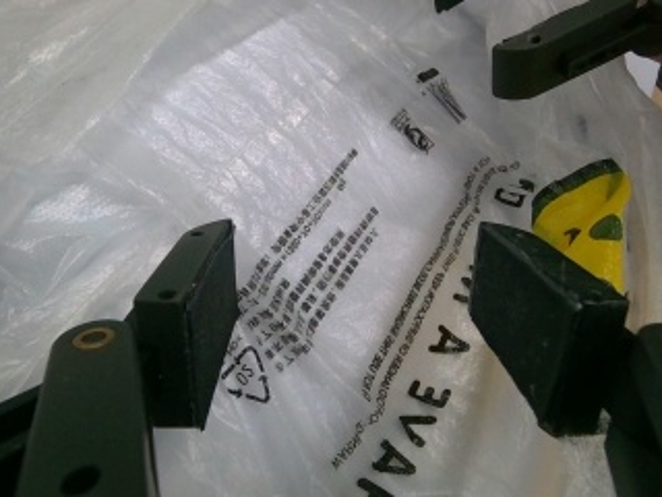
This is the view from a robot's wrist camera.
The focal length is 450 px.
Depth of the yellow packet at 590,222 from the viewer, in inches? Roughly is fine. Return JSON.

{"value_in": 6}

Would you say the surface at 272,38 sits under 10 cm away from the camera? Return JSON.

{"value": false}

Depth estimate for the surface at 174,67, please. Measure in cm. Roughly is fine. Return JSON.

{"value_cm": 16}

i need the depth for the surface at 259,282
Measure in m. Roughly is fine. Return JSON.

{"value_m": 0.15}

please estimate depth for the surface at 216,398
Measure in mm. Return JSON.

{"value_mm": 127}

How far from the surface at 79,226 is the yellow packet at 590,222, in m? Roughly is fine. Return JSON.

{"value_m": 0.17}

